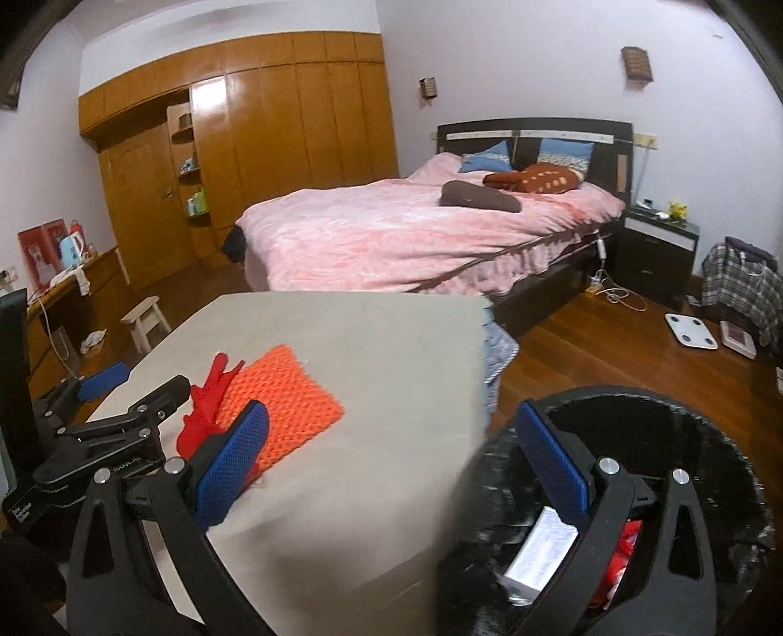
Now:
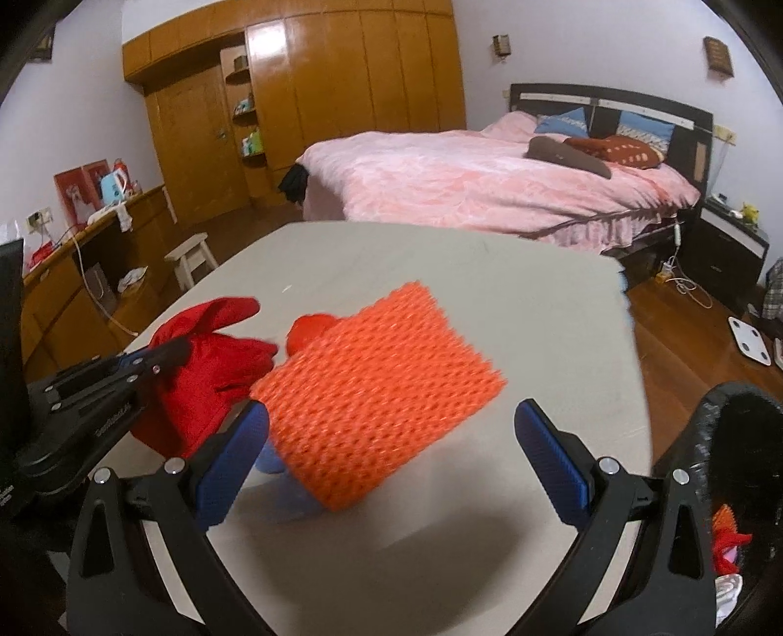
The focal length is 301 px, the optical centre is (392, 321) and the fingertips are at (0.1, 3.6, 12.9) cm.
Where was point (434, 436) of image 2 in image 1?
[288, 447]
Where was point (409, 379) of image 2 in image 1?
[272, 411]
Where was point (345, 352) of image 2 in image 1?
[232, 396]
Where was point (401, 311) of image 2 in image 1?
[270, 366]
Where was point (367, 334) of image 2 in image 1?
[246, 384]
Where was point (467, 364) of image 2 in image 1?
[314, 398]
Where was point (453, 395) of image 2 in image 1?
[302, 419]
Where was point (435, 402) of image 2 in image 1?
[289, 424]
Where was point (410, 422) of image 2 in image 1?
[271, 439]
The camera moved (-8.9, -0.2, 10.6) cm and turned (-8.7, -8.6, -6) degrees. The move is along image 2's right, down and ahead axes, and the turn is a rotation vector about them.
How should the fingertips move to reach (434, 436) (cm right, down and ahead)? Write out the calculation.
In image 1: (288, 447)
Lens distortion: too large to triangulate
Estimated depth ≈ 17.0 cm
Right of the camera ≈ 2.5 cm
Down from the camera ≈ 6.9 cm
From the fingertips = (right, down, depth) − fingertips = (2.5, 6.9, 17.0) − (0.1, 3.6, 12.9) = (2.4, 3.3, 4.1) cm
Would closing now pinch that exact spot? no
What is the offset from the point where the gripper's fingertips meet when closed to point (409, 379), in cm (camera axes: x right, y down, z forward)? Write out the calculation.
In image 1: (272, 411)
Lens distortion: too large to triangulate
Estimated depth ≈ 17.9 cm
Right of the camera = (x − centre x) × depth / focal length = (409 − 392) × 17.9 / 301 = 1.0 cm
Down from the camera = (y − centre y) × depth / focal length = (379 − 321) × 17.9 / 301 = 3.4 cm
From the fingertips = (right, down, depth) − fingertips = (1.0, 3.4, 17.9) − (0.1, 3.6, 12.9) = (0.9, -0.2, 5.0) cm
Would closing now pinch that exact spot? no
